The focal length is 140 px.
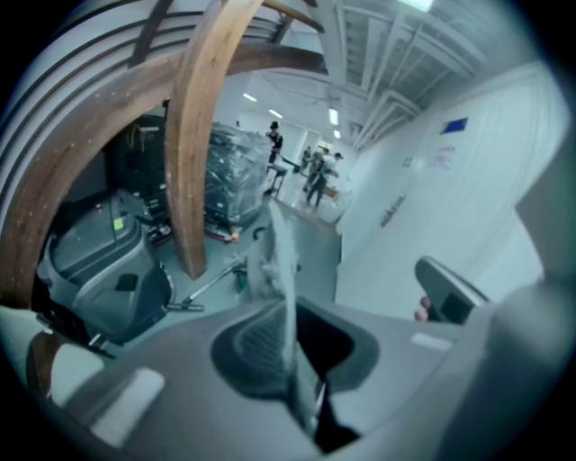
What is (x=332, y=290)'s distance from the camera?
4.447ft

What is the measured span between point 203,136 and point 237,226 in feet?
3.381

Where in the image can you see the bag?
(281,264)

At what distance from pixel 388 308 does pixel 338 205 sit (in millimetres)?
2921

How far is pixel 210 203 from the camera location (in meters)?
1.197

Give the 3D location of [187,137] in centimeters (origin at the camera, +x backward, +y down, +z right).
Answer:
(-40.5, -37.3, -39.9)

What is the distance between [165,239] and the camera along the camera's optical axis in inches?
40.38

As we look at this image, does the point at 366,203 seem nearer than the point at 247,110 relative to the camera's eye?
Yes

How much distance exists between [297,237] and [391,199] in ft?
4.136

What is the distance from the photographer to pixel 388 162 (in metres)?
1.623

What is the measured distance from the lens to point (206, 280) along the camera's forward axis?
974 millimetres

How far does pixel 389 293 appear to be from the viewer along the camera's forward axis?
2.067 feet

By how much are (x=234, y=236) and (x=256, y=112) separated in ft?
15.006

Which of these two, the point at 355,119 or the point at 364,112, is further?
the point at 355,119

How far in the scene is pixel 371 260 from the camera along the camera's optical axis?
100.8 centimetres

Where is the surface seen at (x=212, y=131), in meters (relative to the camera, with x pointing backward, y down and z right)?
(-0.828, -0.757, -0.573)

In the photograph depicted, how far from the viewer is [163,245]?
1021mm

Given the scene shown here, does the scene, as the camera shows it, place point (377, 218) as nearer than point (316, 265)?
Yes
